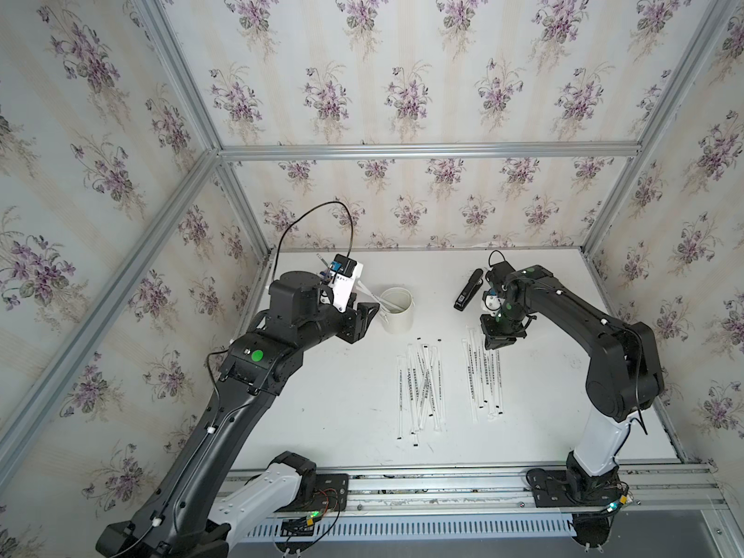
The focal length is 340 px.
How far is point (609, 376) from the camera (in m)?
0.486
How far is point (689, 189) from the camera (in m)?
0.840
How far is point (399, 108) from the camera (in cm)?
90.9
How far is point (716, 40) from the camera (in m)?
0.754
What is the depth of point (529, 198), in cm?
112.6
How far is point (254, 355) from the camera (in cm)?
44.4
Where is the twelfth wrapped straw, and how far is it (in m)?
(408, 345), 0.986 m
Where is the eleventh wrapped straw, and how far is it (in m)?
(439, 356), 0.957 m
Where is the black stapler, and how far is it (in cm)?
(472, 287), 108.7 cm
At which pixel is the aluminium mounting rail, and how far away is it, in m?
(669, 492), 0.751 m
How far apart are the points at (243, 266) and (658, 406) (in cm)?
131.7
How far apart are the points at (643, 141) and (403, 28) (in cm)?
71.1
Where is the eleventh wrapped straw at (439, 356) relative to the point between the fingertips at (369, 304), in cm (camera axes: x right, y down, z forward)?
16.0, 16.5, 27.6
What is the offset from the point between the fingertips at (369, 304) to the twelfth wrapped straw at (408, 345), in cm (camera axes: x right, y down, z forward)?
7.3, 14.1, 30.5
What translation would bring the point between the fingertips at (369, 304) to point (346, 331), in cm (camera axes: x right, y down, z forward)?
-2.9, 4.2, -8.8
